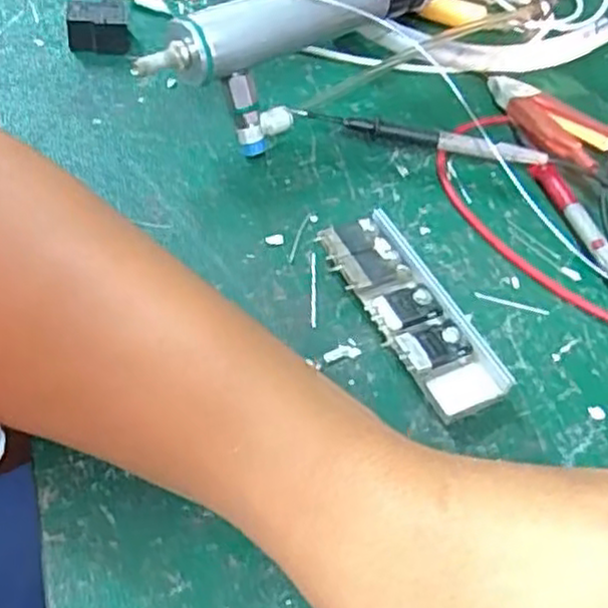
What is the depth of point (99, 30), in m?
0.404
